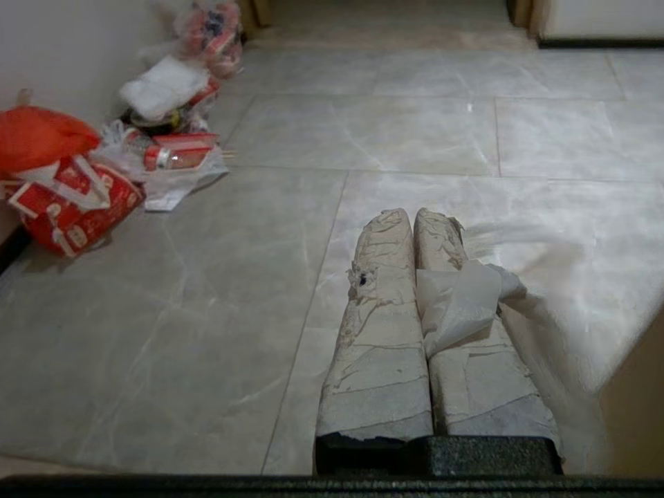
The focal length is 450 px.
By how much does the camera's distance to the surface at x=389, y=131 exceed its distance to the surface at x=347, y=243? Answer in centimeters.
30.9 centimeters
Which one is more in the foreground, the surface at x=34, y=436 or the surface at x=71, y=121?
the surface at x=34, y=436
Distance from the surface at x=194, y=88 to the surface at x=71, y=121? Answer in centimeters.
42.0 centimeters
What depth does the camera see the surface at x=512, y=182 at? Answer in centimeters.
113.3 centimeters
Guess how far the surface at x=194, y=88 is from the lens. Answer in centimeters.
141.6 centimeters
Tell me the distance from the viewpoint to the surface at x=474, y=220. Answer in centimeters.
105.5 centimeters
